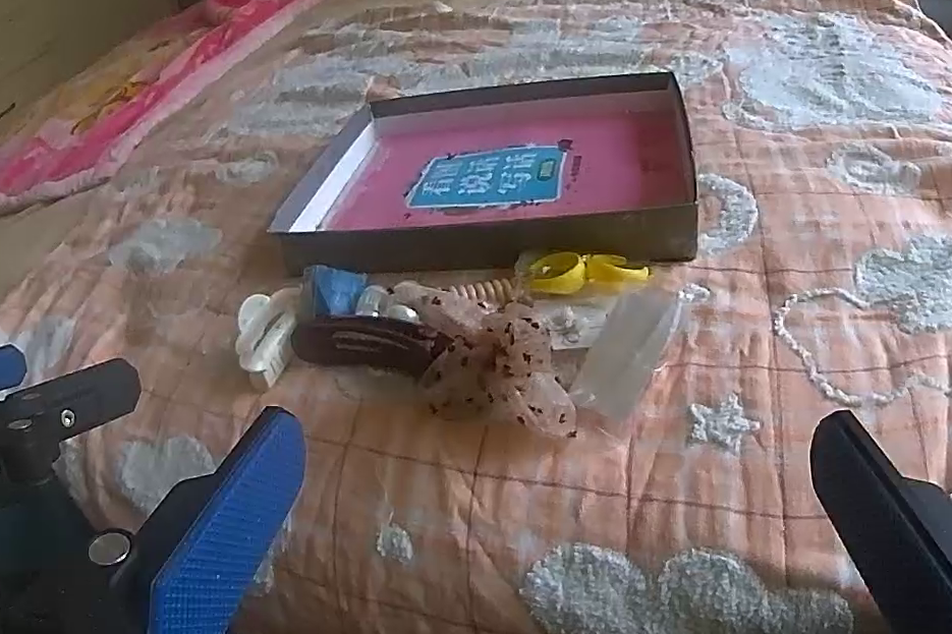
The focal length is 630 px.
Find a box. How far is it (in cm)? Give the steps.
Location: (458, 179)
Edges: (298, 182), (693, 165)
Span in the image = sqrt((693 - 298)^2 + (182 - 165)^2) = 395 px
True span: about 31.9 cm
Depth = focal length * true span / span in the image = 630 * 31.9 / 395 = 50.9 cm
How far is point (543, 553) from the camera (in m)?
0.267
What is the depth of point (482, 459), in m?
0.302
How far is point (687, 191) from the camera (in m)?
0.428
